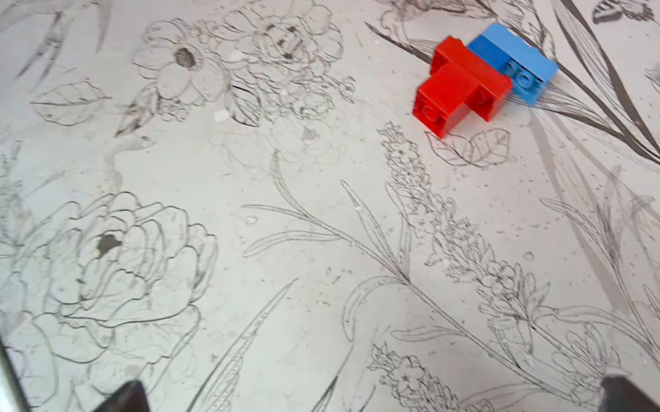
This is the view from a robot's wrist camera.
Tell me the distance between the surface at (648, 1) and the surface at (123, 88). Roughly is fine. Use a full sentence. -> The real-world distance between the surface at (648, 1) and the surface at (123, 88) is approximately 0.48 m.
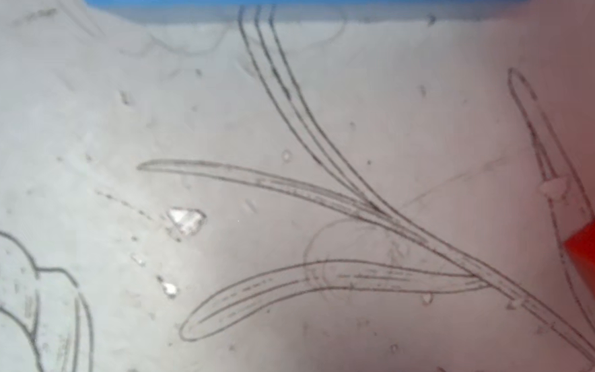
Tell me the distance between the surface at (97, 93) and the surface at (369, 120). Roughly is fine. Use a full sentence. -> The real-world distance between the surface at (97, 93) and the surface at (369, 120) is approximately 0.05 m.
